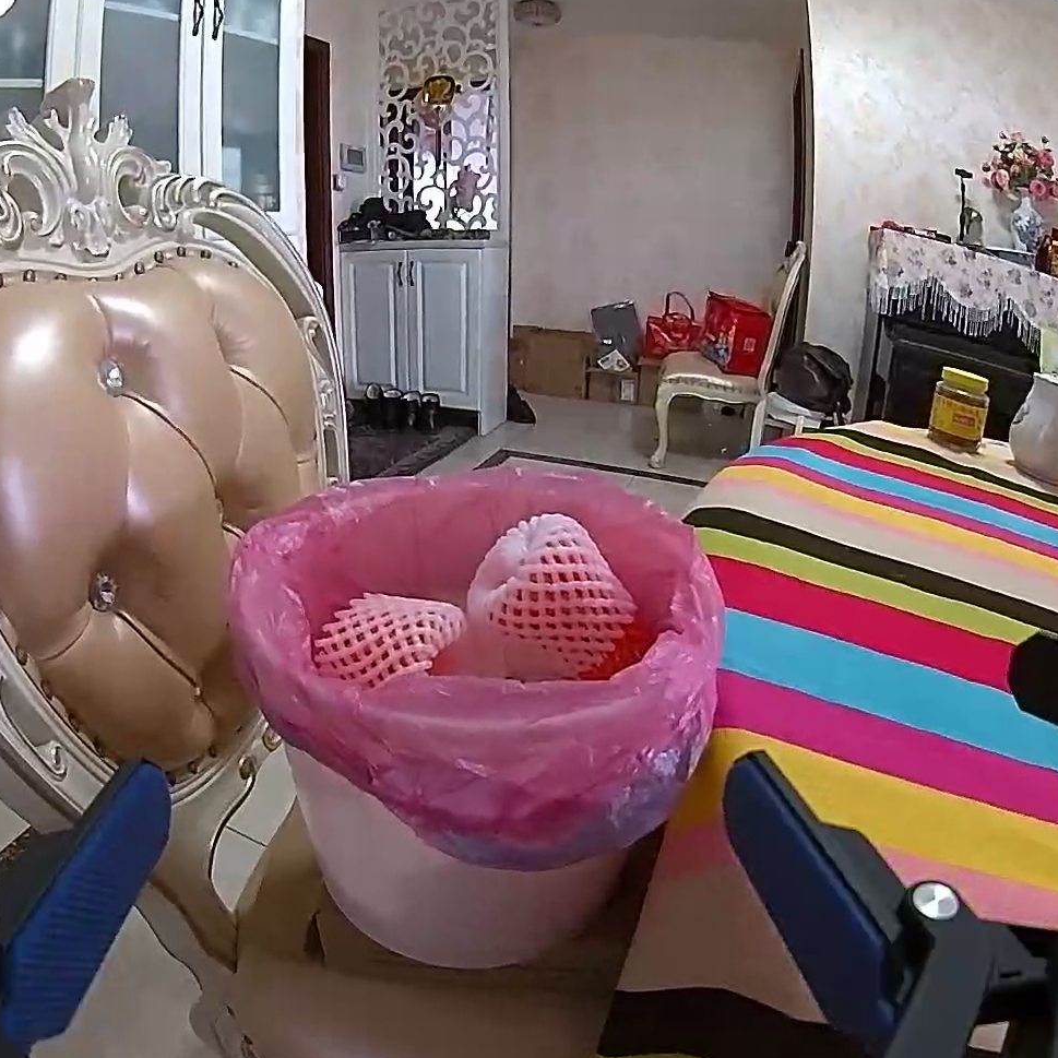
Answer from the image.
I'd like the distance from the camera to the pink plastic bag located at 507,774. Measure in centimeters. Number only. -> 24.1
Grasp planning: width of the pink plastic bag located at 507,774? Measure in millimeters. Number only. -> 201
